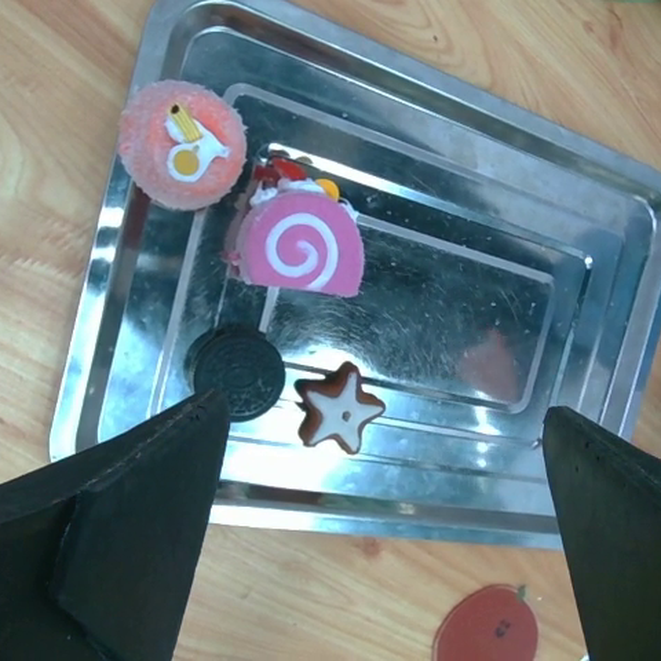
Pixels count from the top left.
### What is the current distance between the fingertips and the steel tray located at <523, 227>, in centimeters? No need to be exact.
25 cm

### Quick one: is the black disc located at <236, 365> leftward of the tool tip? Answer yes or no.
yes

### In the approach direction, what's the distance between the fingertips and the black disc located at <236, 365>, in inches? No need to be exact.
4 in

